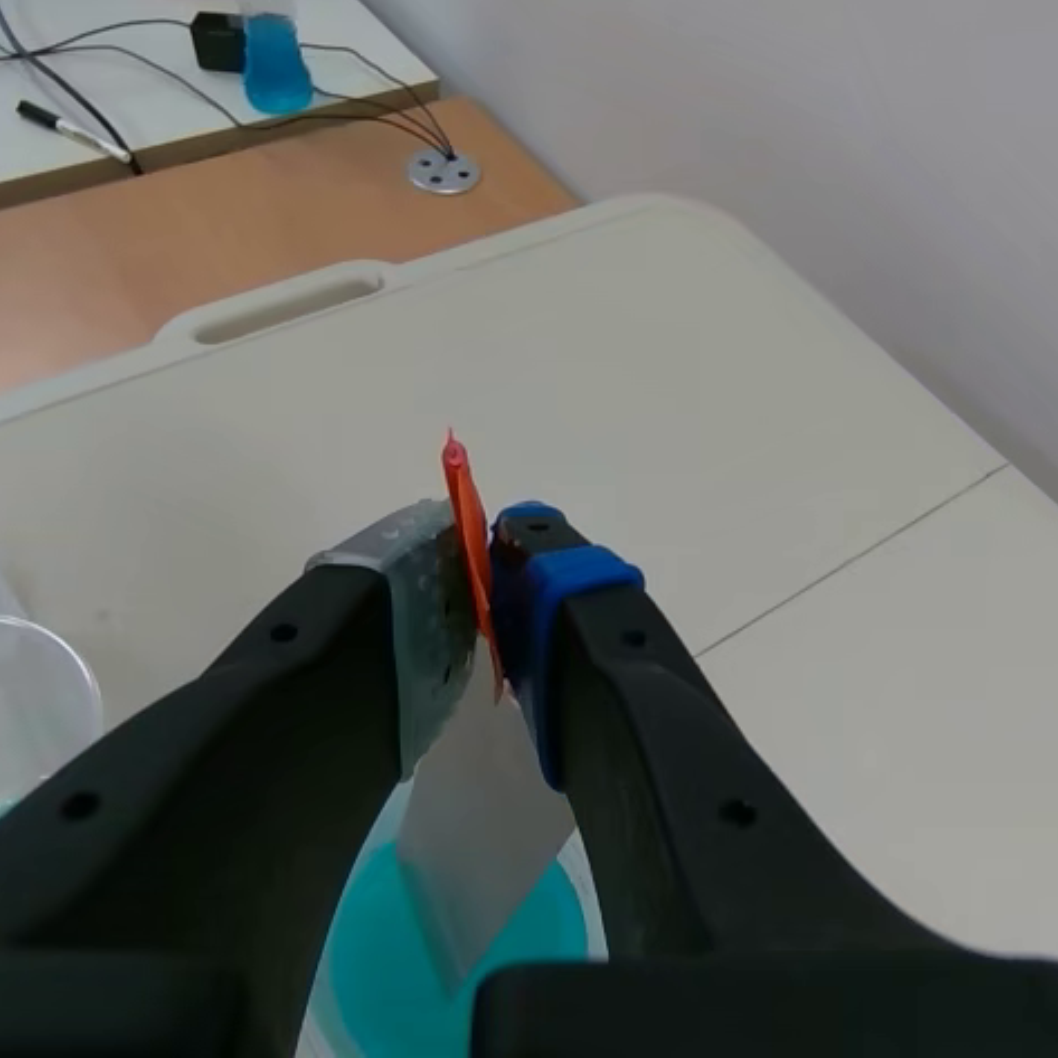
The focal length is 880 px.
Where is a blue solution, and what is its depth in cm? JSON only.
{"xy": [276, 74], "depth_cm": 86.4}
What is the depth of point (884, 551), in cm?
40.1
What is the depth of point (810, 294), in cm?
50.1
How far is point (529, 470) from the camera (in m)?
0.404
